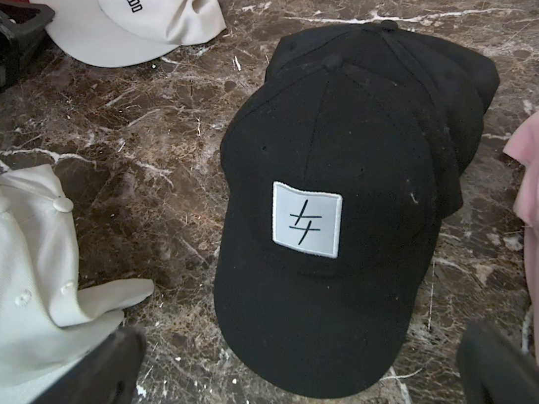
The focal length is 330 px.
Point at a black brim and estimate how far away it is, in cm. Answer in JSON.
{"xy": [301, 372], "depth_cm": 23.6}
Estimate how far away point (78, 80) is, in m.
0.458
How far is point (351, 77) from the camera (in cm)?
22.7
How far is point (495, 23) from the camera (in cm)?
38.9
